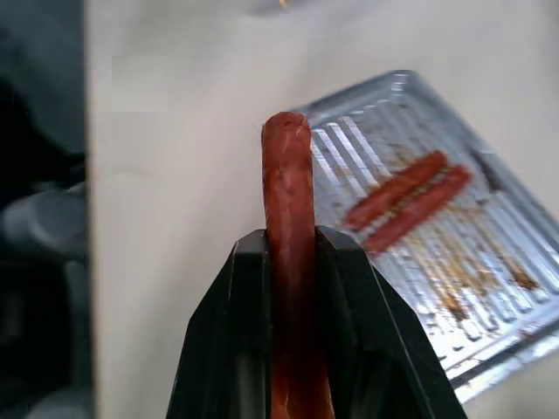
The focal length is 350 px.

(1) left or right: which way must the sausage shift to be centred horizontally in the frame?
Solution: left
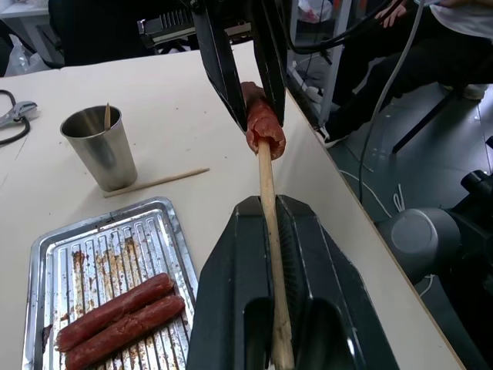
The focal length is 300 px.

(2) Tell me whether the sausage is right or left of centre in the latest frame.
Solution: left
